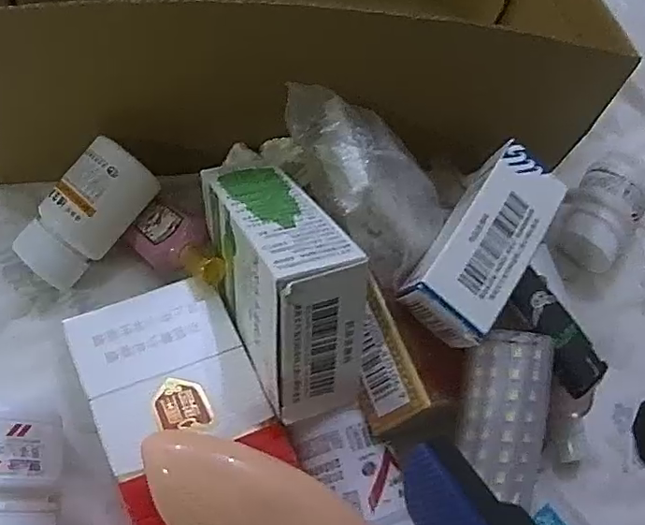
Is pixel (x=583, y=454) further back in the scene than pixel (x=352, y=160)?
yep
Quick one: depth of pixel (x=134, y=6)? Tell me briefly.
In camera coordinates, pixel (x=134, y=6) has a depth of 15.9 cm.
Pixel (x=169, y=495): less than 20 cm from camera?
yep
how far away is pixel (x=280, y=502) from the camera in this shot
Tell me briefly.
The camera's distance to pixel (x=280, y=502) comes out to 14.6 cm.
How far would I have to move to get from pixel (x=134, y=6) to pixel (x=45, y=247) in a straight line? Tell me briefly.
Straight-line distance, pixel (x=134, y=6) to pixel (x=45, y=247): 9.4 cm.
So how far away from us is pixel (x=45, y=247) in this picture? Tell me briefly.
Pixel (x=45, y=247) appears at a camera distance of 19.4 cm.
